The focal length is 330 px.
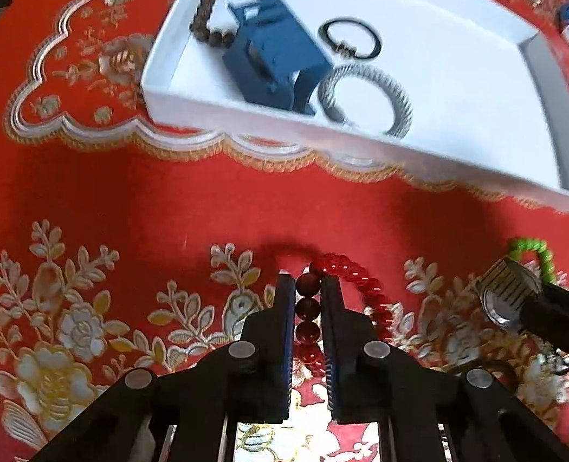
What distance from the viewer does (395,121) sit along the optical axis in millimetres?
192

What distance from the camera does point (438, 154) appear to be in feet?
0.52

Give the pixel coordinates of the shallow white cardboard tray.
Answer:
(256, 119)

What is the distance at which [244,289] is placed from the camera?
0.513 ft

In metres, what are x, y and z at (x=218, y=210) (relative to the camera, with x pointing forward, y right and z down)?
(0.164, -0.033, -0.010)

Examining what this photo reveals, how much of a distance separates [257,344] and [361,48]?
207mm

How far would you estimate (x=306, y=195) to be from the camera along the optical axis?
0.570 feet

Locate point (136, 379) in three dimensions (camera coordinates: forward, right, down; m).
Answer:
(0.069, -0.036, 0.036)

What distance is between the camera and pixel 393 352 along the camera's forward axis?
0.08 meters

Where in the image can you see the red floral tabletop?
(93, 206)

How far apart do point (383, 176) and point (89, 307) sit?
0.568ft

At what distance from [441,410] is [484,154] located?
0.654 ft

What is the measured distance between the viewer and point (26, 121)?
0.509 feet

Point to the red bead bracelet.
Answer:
(355,278)

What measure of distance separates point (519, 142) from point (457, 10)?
153 millimetres

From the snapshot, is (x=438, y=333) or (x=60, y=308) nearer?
(x=60, y=308)

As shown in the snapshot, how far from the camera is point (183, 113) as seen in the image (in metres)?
0.16

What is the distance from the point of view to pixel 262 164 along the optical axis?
0.17 metres

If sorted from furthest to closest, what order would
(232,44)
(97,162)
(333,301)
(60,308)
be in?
(232,44)
(97,162)
(60,308)
(333,301)

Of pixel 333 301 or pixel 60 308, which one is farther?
pixel 60 308
